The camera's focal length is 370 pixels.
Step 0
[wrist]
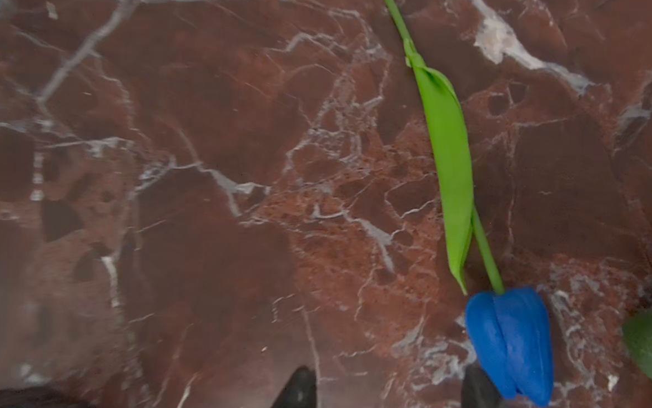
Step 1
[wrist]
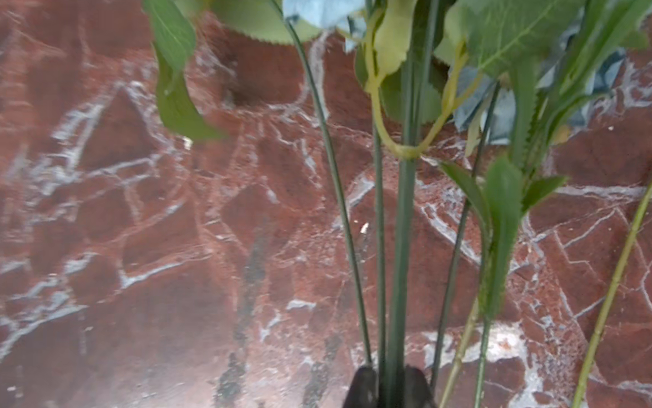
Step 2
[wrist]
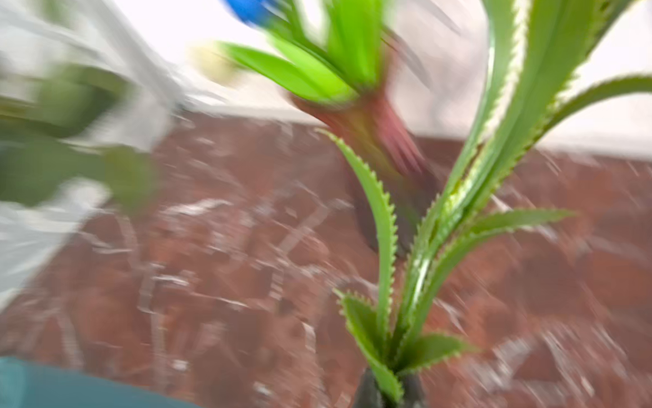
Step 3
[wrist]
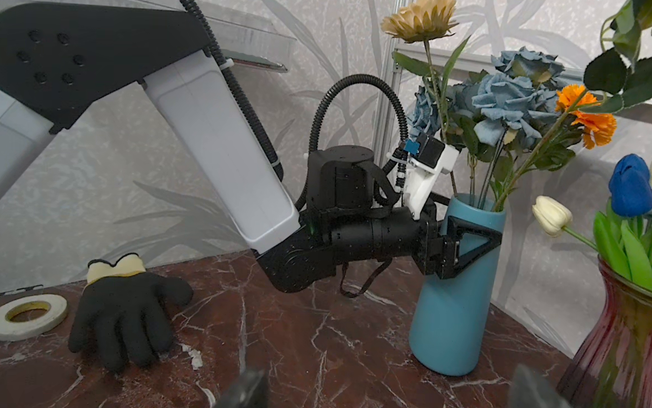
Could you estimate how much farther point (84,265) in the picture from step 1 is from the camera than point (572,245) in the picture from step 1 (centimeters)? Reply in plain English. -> Behind point (572,245) in the picture from step 1, at a greater camera distance, sits point (84,265) in the picture from step 1, by 5.0 cm.
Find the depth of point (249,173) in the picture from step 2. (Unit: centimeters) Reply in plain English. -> From where the picture was taken, point (249,173) in the picture from step 2 is about 62.1 cm away.
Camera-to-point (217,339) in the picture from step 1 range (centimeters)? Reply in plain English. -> The depth of point (217,339) in the picture from step 1 is 21.2 cm.
